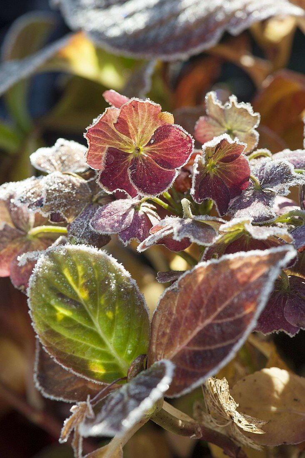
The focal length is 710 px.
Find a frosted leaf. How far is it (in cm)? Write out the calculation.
Pixel: (130, 402)
Edges: (85, 436), (173, 367)
Size in the image = sqrt((173 - 85)^2 + (436 - 367)^2) = 112 px
Physical size: about 3.4 cm
Distance from the camera = focal length * physical size / size in the image = 710 * 3.4 / 112 = 21.6 cm
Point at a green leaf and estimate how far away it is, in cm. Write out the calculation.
Pixel: (88, 312)
Edges: (51, 248), (125, 375)
Size in the image = sqrt((125 - 51)^2 + (375 - 248)^2) = 147 px
Physical size: about 5.2 cm
Distance from the camera = focal length * physical size / size in the image = 710 * 5.2 / 147 = 25.1 cm
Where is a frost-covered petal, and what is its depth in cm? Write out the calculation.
Pixel: (104, 138)
Edges: (94, 168), (115, 108)
Size in the image = sqrt((115 - 94)^2 + (168 - 108)^2) = 64 px
Physical size: about 2.2 cm
Distance from the camera = focal length * physical size / size in the image = 710 * 2.2 / 64 = 24.4 cm
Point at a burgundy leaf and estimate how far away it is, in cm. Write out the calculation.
Pixel: (213, 314)
Edges: (167, 395), (280, 247)
Size in the image = sqrt((280 - 167)^2 + (395 - 247)^2) = 186 px
Physical size: about 5.9 cm
Distance from the camera = focal length * physical size / size in the image = 710 * 5.9 / 186 = 22.5 cm
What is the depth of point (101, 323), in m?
0.254
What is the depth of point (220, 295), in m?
0.225
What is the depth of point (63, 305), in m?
0.250
